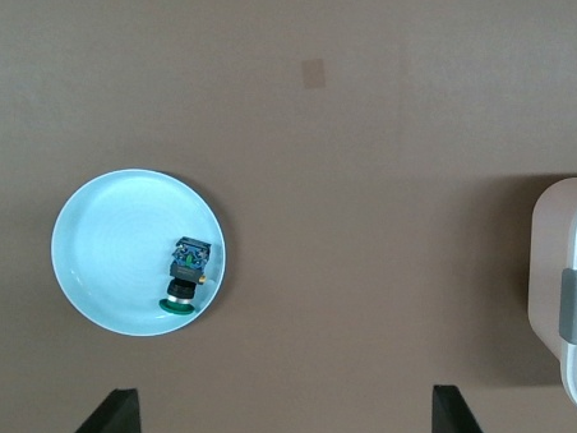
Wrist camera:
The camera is 21.3 inches above the table.
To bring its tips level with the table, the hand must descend 15.3 inches.
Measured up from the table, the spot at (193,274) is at 1.1 inches.
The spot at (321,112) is 0.0 inches above the table.
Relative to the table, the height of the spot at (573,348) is 5.9 inches.
